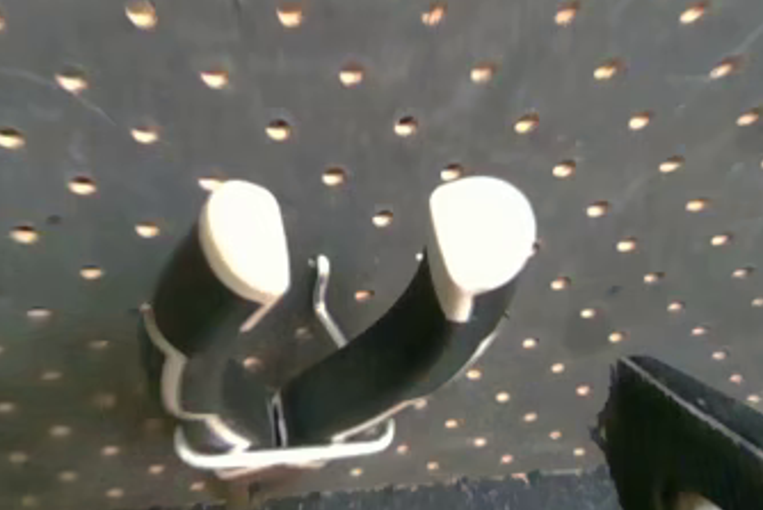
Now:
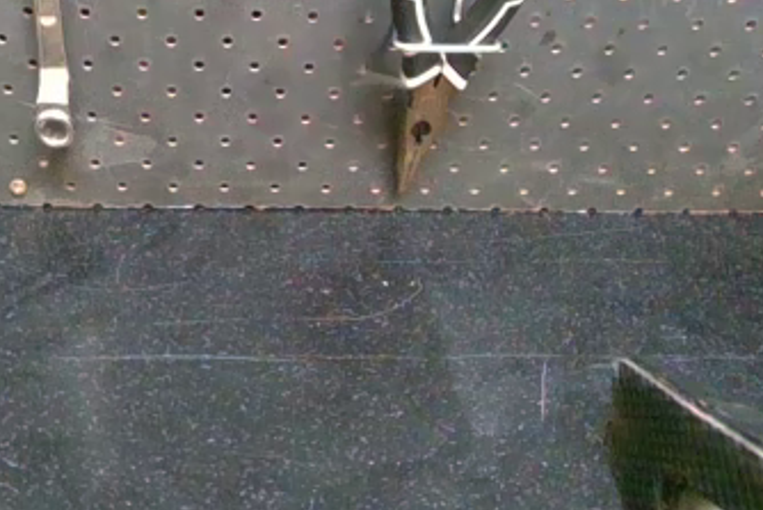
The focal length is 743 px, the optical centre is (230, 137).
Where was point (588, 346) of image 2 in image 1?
out of view
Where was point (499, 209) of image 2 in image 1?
[395, 487]
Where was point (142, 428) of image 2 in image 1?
out of view
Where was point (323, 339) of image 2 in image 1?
out of view
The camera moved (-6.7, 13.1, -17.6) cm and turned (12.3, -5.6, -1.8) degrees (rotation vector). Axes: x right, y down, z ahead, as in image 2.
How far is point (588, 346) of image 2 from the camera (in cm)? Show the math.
In image 1: out of view, so can't triangulate
Depth by eye ≈ 30.6 cm
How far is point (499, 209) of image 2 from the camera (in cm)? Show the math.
In image 1: (395, 487)
Lens distortion: small
Corrected for the turn = (395, 487) rotated by (-12.3, 5.6, 1.8) degrees = (487, 730)
Shift in y = 730 - 209 = 521 px
Pixels from centre = 730 - 137 = 593 px
Depth = (focal length × move down - pixels from centre × move ahead) / shift = (743 × 13.1 - 593 × (-17.6)) / 521 = (9733.3 - (-10436.8)) / 521 = 20170.1 / 521 = 38.7 cm
